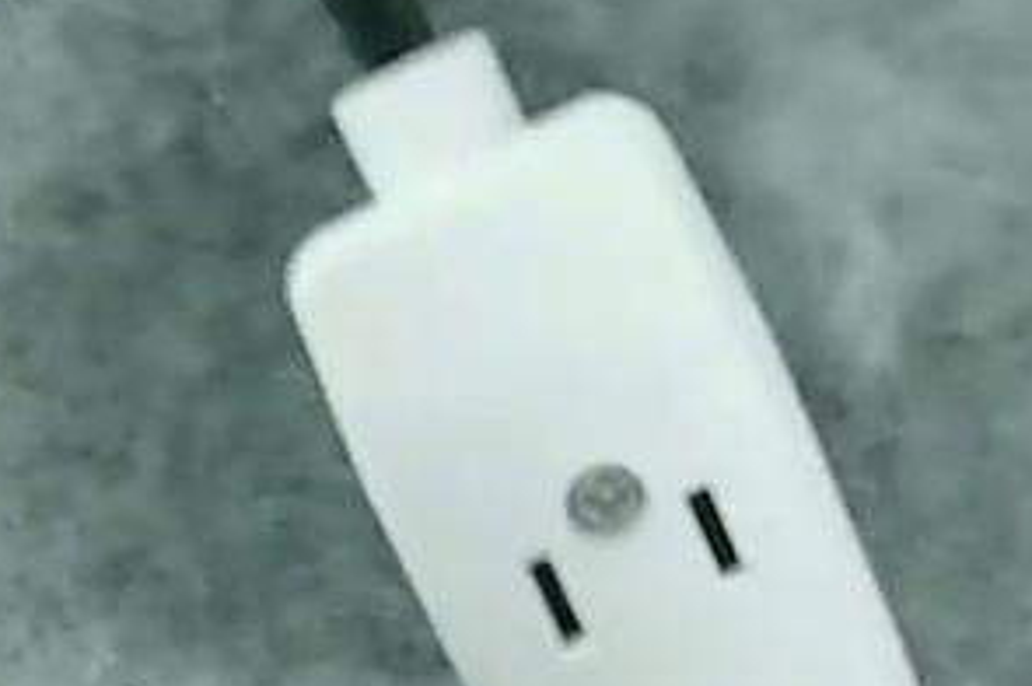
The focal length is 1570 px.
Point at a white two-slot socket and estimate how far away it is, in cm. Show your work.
Position in the image: (582, 449)
Endpoints: (383, 520), (771, 341)
Apparent size = √((771 - 383)² + (520 - 341)²) = 427 px
Real size ≈ 2.9 cm
Distance from the camera = focal length · real size / apparent size = 1570 · 2.9 / 427 = 10.7 cm
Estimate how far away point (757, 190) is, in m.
0.12
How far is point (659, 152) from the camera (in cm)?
10.5
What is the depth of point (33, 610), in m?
0.14
